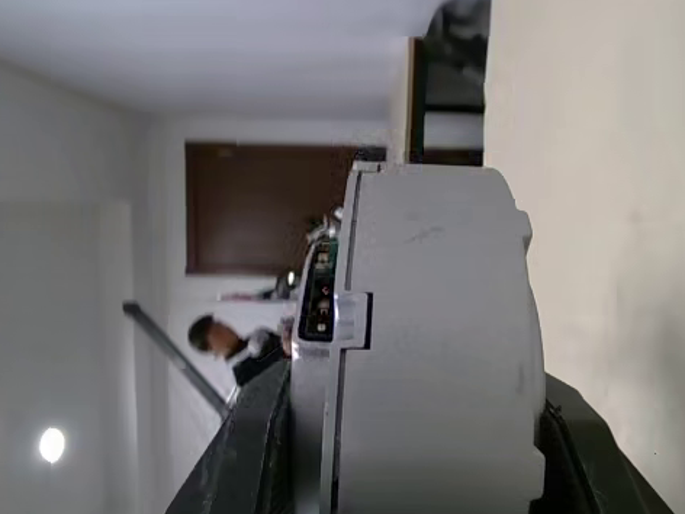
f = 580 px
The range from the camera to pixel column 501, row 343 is 7.4 cm.
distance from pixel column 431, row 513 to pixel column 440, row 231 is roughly 4.0 cm
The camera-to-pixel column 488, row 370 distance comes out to 7.2 cm.
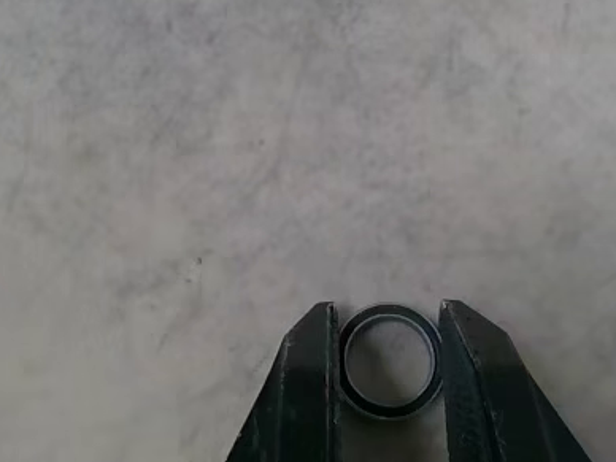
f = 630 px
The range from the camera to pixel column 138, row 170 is 11.7 cm.
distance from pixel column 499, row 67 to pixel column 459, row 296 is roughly 4.6 cm
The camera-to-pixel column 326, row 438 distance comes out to 7.1 cm.
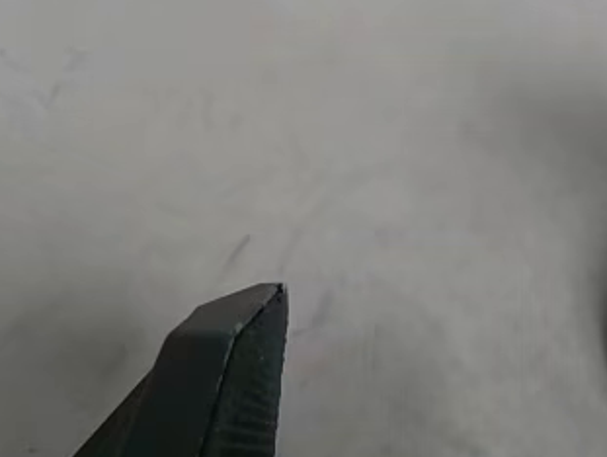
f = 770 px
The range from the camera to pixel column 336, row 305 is 15.9 cm.
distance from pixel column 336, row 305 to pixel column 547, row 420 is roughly 5.2 cm
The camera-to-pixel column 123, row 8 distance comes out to 18.4 cm.
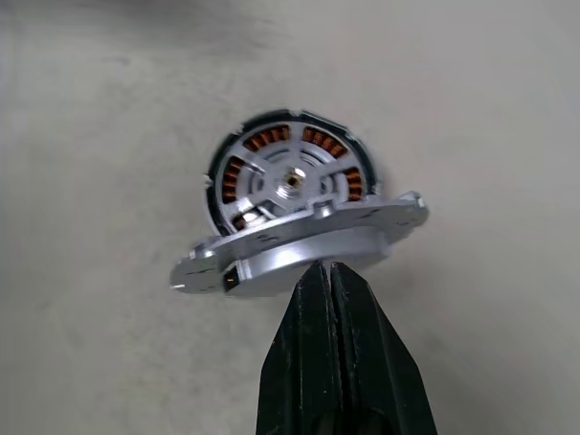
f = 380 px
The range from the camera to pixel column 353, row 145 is 18.3 cm.
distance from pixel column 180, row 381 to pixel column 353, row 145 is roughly 14.3 cm
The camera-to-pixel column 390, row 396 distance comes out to 6.1 cm.
